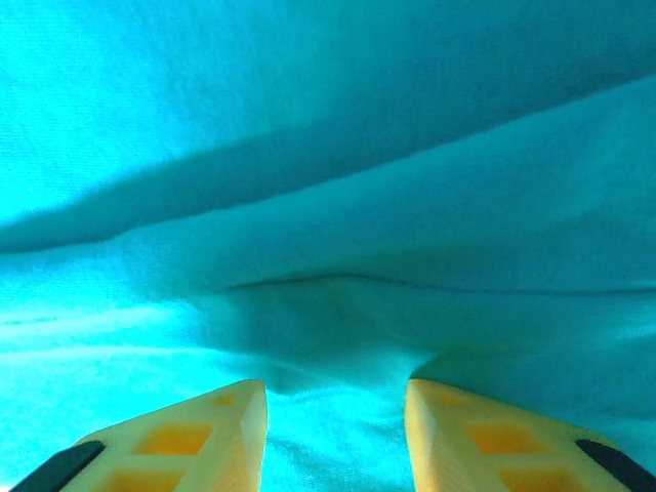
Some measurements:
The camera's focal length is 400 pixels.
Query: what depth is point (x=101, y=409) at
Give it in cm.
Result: About 11.8 centimeters.
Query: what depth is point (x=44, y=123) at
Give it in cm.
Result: About 7.8 centimeters.
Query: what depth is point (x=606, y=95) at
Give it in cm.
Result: About 6.0 centimeters.
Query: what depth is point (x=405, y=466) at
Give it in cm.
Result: About 11.0 centimeters.
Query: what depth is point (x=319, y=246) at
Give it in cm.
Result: About 7.6 centimeters.
